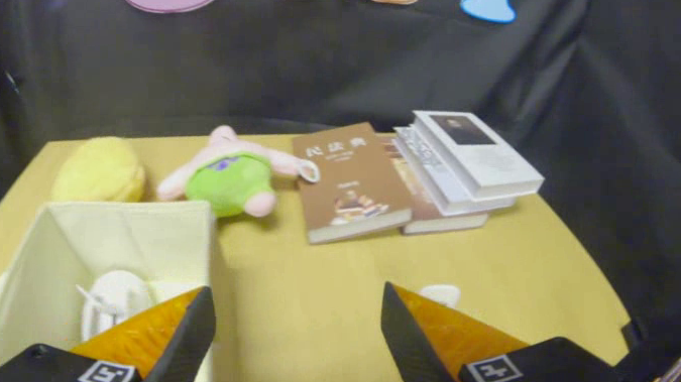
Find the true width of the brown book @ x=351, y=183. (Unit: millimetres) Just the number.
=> 166
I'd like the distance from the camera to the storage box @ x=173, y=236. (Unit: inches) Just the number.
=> 13.2
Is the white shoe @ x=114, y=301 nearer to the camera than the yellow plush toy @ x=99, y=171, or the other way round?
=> white shoe
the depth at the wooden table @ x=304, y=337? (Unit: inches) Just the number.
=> 14.1
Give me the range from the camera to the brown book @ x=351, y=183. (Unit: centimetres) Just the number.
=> 53.6
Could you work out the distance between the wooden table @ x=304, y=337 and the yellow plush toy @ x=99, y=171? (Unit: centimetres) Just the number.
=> 41.9
